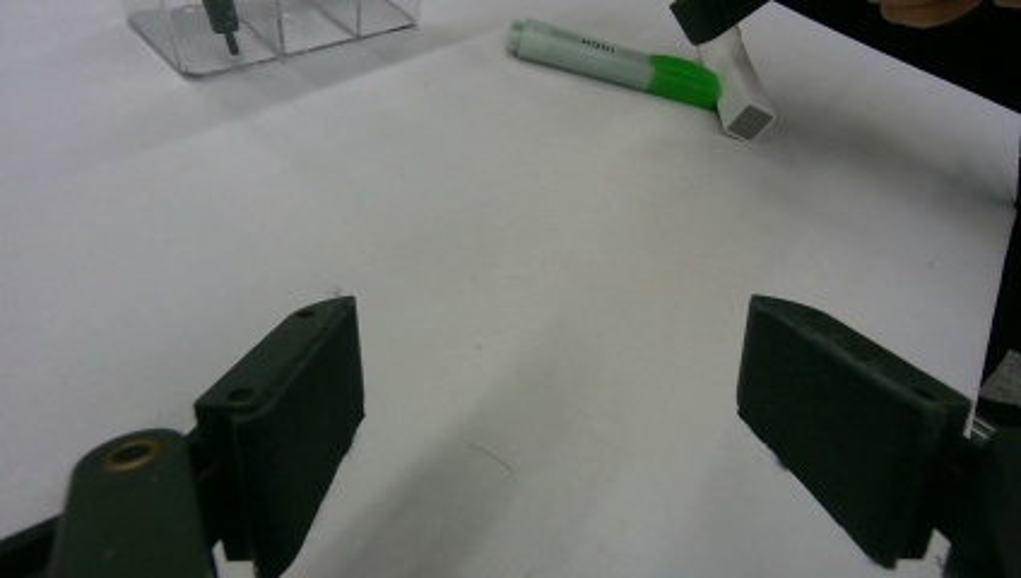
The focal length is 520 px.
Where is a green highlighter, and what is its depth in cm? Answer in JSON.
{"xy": [668, 78], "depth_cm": 28.8}
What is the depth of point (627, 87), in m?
0.295
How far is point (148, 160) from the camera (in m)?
0.184
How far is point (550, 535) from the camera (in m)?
0.135
